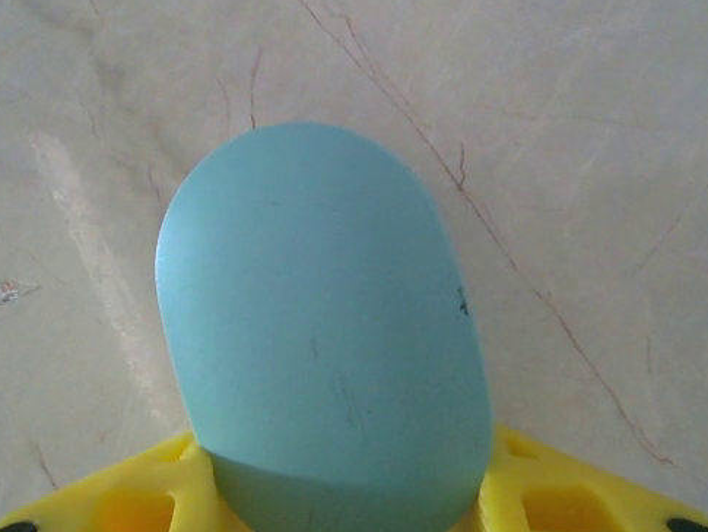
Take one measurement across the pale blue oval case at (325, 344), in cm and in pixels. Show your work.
Actual span ≈ 3.9 cm
Endpoints: (180, 387), (467, 303)
Span in pixels = √((467 − 180)² + (387 − 303)²) = 299 px
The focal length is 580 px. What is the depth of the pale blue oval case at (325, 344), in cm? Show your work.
Depth = focal length × actual span / span in pixels = 580 × 3.9 / 299 = 7.6 cm
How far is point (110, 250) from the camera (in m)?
0.11
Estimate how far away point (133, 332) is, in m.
0.11
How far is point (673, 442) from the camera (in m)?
0.10
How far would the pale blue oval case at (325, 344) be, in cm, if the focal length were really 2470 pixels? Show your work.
Depth = focal length × actual span / span in pixels = 2470 × 3.9 / 299 = 32.2 cm
